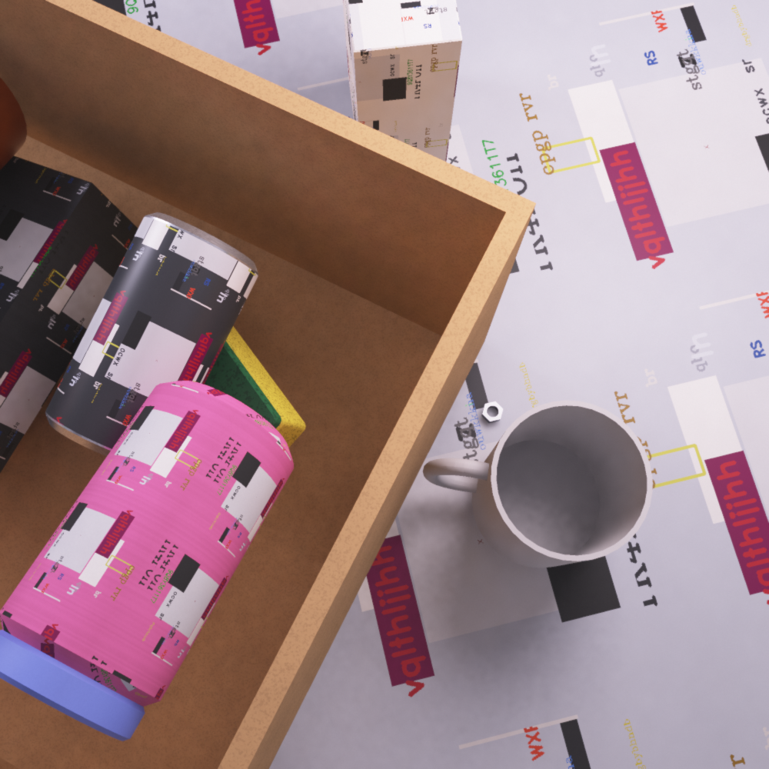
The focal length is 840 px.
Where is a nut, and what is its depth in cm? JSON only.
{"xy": [494, 406], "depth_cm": 58.5}
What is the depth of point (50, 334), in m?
0.52
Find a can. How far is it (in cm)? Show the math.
Pixel: (151, 328)
Endpoints: (97, 451), (207, 234)
Size in pixels = √((207 − 97)² + (451 − 234)²) = 243 px
True size ≈ 12.0 cm
Depth = focal length × true size / size in pixels = 840 × 12.0 / 243 = 41.5 cm
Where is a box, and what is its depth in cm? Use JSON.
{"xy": [404, 68], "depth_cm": 49.7}
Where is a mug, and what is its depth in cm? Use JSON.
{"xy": [556, 485], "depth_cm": 57.3}
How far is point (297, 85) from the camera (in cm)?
65.5
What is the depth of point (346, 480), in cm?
57.6
